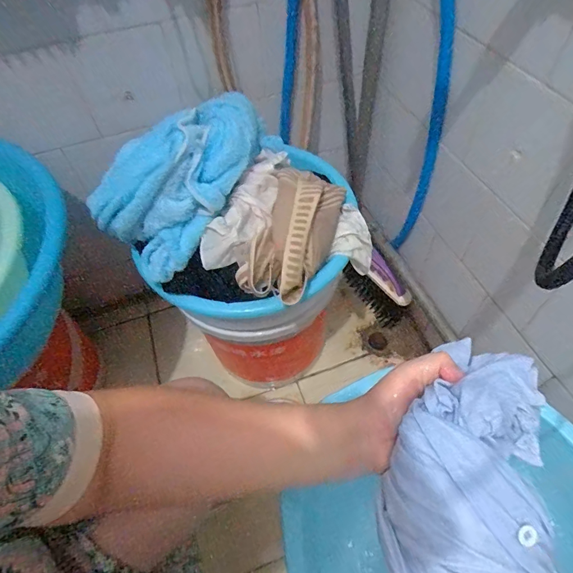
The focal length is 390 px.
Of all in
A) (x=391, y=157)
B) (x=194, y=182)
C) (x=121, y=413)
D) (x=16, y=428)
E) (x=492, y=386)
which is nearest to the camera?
(x=16, y=428)

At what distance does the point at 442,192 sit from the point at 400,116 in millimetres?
181

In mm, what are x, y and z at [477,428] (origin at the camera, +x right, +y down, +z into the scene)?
(131, 98, 265)

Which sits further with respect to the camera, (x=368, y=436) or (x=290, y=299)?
(x=290, y=299)

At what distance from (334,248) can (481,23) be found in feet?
1.06

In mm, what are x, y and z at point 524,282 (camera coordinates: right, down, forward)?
(328, -5, 532)

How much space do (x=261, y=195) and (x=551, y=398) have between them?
51.5 cm

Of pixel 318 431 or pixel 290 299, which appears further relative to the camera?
pixel 290 299

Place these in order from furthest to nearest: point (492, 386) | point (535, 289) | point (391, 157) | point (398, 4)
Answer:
1. point (391, 157)
2. point (398, 4)
3. point (535, 289)
4. point (492, 386)

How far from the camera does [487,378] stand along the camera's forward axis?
277 millimetres

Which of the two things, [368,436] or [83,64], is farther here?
[83,64]

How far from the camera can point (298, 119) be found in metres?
0.74

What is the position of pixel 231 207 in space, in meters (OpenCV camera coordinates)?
(-0.070, -0.102, 0.495)

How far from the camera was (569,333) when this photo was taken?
0.49 meters

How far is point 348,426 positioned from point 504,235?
40.6 centimetres

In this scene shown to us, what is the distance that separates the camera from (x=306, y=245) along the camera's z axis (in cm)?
49.1

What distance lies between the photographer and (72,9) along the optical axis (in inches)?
18.45

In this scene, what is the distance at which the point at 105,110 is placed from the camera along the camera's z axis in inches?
30.10

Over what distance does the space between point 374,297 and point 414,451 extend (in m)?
0.70

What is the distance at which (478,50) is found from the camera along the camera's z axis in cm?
49.0

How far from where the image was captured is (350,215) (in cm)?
56.6

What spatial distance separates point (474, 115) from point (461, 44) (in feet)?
0.30

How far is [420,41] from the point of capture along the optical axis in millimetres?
641
